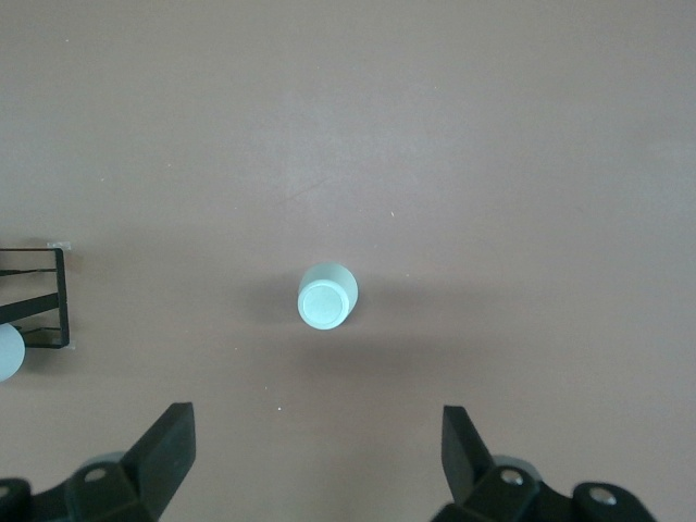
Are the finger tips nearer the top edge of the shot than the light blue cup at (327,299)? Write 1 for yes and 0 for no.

0.

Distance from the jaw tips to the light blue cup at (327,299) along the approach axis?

296 millimeters.

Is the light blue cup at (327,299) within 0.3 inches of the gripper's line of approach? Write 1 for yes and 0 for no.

0

